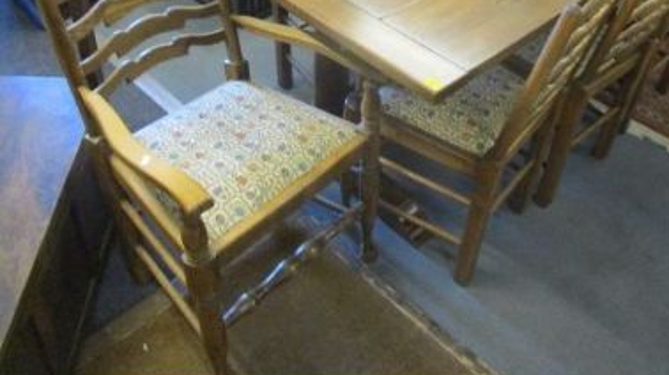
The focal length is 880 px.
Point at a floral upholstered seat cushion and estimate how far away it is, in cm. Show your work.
Location: (245, 145)
Endpoints: (142, 144), (358, 133)
Span in pixels = √((358 − 142)² + (144 − 133)²) = 216 px
Real span ≈ 49.4 cm
Distance from the camera = focal length × real span ÷ span in pixels = 880 × 49.4 ÷ 216 = 201.3 cm
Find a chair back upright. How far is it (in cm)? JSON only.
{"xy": [567, 55], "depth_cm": 198.2}
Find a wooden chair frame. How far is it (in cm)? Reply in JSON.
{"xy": [512, 135], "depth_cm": 206.8}
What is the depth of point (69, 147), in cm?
206.9
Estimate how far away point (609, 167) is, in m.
2.791
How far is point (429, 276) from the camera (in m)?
2.392
